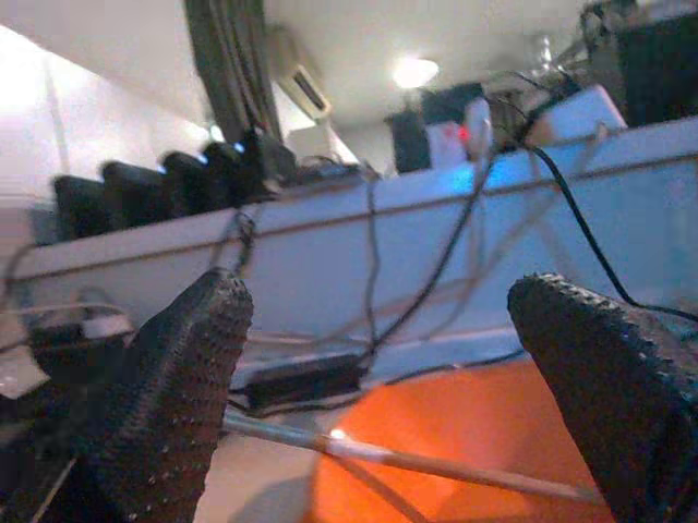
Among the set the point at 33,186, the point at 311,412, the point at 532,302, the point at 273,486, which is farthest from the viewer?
the point at 33,186

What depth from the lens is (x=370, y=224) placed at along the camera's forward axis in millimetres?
526

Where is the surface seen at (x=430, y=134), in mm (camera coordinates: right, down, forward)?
(99, -168, 564)

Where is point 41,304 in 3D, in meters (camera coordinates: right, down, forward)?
(-0.446, 0.055, 0.628)

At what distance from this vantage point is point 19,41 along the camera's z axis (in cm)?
72.3

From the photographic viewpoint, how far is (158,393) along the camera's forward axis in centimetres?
6.2

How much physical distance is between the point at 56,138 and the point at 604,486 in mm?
918

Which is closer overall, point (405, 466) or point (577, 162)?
point (405, 466)

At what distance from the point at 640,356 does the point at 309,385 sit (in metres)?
0.47

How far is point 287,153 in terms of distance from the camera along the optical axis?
0.71m

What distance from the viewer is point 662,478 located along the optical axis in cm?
6.0

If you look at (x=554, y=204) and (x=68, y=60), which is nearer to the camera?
(x=554, y=204)

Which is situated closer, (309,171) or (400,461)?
(400,461)

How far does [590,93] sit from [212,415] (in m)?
0.50

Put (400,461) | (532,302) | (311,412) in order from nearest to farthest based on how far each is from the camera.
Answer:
(532,302) < (400,461) < (311,412)

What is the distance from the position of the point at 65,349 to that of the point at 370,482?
43.3 centimetres

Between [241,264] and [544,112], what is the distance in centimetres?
36.6

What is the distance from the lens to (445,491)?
244 mm

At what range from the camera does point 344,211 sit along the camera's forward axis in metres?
0.52

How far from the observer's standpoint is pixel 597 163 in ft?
1.53

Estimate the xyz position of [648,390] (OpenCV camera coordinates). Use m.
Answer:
(0.042, 0.018, 0.062)

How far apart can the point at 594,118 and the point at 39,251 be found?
2.341 feet

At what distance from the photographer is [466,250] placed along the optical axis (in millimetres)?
517
